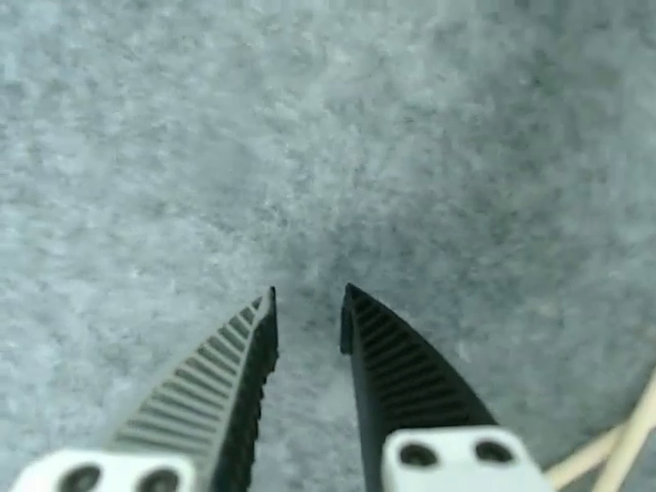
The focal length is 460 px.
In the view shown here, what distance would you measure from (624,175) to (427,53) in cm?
6.5

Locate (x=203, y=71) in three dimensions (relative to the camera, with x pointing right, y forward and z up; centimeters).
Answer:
(-3.1, 11.7, 4.5)

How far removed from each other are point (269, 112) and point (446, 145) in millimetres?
48

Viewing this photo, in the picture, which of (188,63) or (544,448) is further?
(544,448)

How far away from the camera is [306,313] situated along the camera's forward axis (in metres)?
0.13

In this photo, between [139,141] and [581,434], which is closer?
[139,141]

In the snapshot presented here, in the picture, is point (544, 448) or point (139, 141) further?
point (544, 448)

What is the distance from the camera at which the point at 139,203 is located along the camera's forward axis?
0.406ft

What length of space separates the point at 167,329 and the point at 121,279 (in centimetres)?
1.9

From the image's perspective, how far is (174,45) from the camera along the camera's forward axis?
0.12 m

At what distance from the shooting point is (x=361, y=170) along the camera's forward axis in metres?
0.12

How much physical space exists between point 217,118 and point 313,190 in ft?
0.10

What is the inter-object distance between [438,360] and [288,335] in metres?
0.05

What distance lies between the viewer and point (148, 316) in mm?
131

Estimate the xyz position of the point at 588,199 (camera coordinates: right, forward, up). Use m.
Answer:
(0.073, 0.130, 0.014)

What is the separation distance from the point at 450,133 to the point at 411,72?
1.9cm

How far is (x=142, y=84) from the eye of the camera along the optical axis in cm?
11.7

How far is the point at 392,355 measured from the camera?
0.10m

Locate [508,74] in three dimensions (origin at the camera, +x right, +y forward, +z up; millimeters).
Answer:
(48, 121, 45)

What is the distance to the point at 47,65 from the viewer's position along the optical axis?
0.12 meters

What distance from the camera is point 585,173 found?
0.421ft
